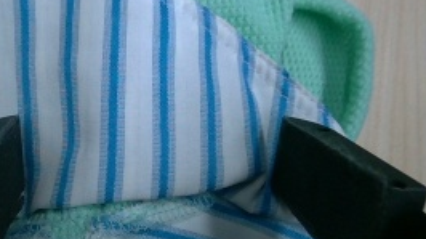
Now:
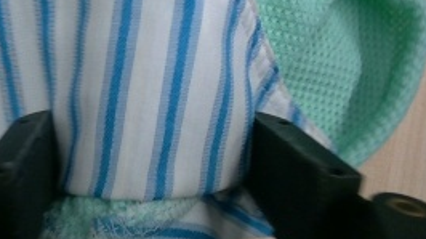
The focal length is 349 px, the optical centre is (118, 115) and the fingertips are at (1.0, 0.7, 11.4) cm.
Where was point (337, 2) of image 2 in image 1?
[295, 21]
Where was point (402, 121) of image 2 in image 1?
[366, 117]
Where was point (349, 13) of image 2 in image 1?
[306, 30]
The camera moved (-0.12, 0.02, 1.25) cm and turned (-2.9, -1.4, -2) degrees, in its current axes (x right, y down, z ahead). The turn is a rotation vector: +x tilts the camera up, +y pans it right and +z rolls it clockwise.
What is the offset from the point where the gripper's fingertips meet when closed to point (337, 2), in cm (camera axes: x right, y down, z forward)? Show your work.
Match in image 1: (295, 21)
Lens distortion: small
Without the rotation = (295, 21) rotated by (2.9, 1.4, 2) degrees = (312, 7)
Disparity in x = 312 − 337 = -25 px
Pixels from centre = 312 − 118 = 194 px
Depth = (focal length × move right − pixels from centre × move ahead) / disparity = (349 × (-0.12) − 194 × 1.25) / (-25) = (-41.88 − 242.5) / (-25) = -284.38 / (-25) = 11.4 cm
Right of the camera = (x − centre x) × depth / focal length = (337 − 118) × 11.4 / 349 = 7.2 cm
Down from the camera = (y − centre y) × depth / focal length = (2 − 115) × 11.4 / 349 = -3.7 cm
From the fingertips = (right, down, depth) − fingertips = (7.2, -3.7, 11.4) − (1.0, 0.7, 11.4) = (6.2, -4.4, 0.0) cm
Is that point where the fingertips would close? no
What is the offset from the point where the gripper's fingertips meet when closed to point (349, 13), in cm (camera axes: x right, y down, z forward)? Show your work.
Match in image 1: (306, 30)
Lens distortion: small, but there's too little parallax to triangulate reliably
Estimated depth ≈ 11.9 cm
Right of the camera = (x − centre x) × depth / focal length = (349 − 118) × 11.9 / 349 = 7.9 cm
Down from the camera = (y − centre y) × depth / focal length = (13 − 115) × 11.9 / 349 = -3.5 cm
From the fingertips = (right, down, depth) − fingertips = (7.9, -3.5, 11.9) − (1.0, 0.7, 11.4) = (6.9, -4.2, 0.5) cm
Is that point where the fingertips would close? no
